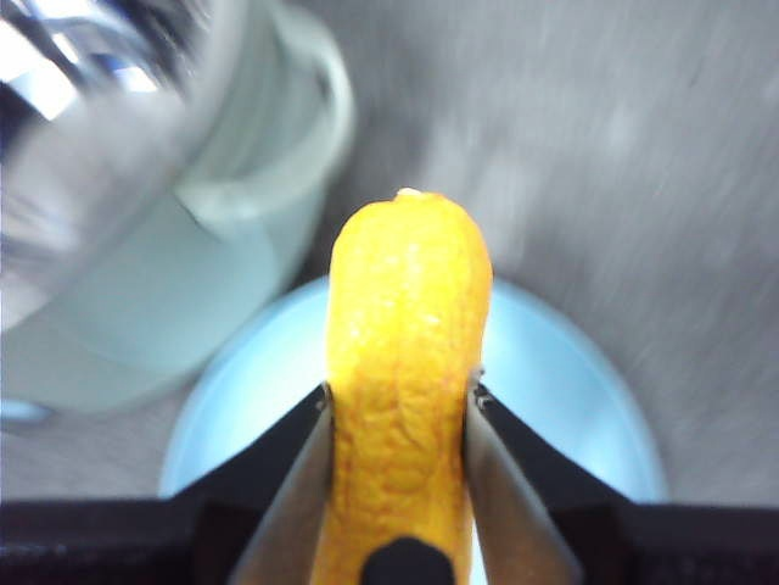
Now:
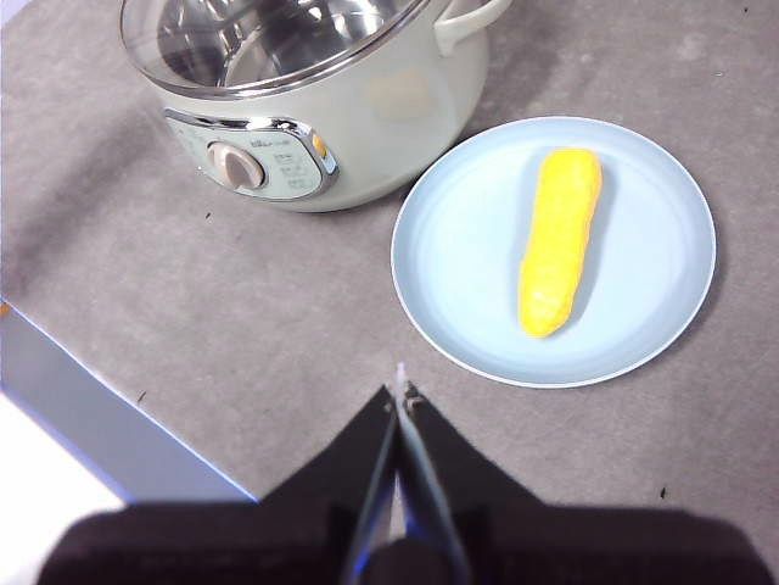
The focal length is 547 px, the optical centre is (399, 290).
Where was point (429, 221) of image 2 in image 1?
[235, 434]
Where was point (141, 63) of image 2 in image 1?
out of view
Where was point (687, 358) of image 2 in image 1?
out of view
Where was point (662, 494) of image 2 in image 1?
out of view
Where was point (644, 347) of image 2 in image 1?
out of view
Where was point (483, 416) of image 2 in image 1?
out of view
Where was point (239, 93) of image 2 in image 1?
out of view
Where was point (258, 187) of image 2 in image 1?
out of view
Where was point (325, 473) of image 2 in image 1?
on the gripper
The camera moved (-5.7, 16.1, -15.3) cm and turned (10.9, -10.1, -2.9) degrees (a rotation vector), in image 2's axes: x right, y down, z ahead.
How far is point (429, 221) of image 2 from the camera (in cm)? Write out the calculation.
In image 1: (235, 434)
Lens distortion: small
Corrected for the turn = (235, 434) rotated by (-10.9, 10.1, 2.9) degrees = (319, 538)
Shift in y = 538 - 221 = 317 px
Pixels from centre = 538 - 290 = 248 px
Depth = (focal length * move down - pixels from centre * move ahead) / shift = (547 * 16.1 - 248 * (-15.3)) / 317 = (8806.7 - (-3794.4)) / 317 = 12601.1 / 317 = 39.8 cm
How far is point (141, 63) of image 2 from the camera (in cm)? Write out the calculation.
In image 1: out of view, so can't triangulate
Depth by eye: about 36.4 cm
